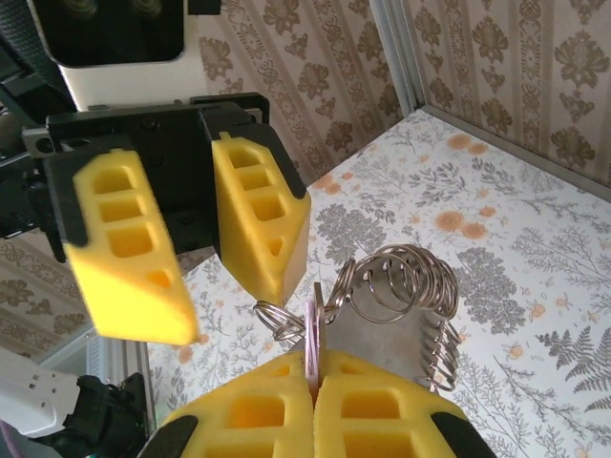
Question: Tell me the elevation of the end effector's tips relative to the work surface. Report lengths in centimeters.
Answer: 38

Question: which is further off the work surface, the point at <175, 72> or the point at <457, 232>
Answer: point at <175, 72>

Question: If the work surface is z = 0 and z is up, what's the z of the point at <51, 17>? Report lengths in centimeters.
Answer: 46

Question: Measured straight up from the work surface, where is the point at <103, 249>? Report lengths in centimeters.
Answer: 42

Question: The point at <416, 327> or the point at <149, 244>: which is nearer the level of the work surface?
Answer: point at <416, 327>

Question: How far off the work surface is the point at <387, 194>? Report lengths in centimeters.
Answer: 0

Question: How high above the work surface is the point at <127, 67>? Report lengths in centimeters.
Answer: 44

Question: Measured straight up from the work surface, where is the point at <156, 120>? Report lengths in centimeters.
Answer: 42

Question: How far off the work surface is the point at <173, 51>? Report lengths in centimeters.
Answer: 44

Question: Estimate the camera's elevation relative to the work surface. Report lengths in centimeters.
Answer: 47

